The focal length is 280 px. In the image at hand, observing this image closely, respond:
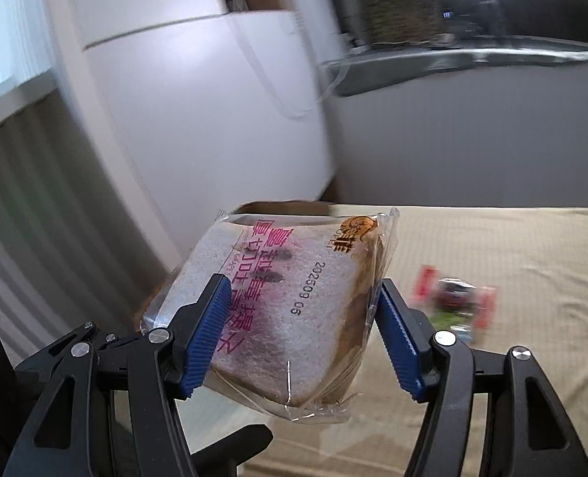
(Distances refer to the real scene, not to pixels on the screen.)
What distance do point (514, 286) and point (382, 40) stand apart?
127.4cm

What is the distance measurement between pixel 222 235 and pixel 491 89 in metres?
0.735

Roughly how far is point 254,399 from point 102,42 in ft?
1.339

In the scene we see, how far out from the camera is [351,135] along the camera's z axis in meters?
0.784

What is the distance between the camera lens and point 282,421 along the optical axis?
21.6cm

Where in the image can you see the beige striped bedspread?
[548, 286]

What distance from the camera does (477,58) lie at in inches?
18.55

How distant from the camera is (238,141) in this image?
48.9cm

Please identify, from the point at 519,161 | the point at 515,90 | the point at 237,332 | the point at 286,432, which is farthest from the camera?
the point at 519,161

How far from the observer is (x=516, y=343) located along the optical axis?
0.620 ft

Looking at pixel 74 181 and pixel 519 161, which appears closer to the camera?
pixel 74 181

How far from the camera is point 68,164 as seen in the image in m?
0.321

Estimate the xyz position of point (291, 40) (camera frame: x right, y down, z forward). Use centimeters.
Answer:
(-1.0, -50.4, 59.2)

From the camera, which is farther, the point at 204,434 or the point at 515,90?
the point at 515,90

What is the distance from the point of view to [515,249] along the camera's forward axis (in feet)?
0.877

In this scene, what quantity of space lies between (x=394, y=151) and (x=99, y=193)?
0.739 metres

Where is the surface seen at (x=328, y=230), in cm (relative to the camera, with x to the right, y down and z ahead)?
(1.5, -0.3, 12.0)

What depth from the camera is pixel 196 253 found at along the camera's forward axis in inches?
5.89
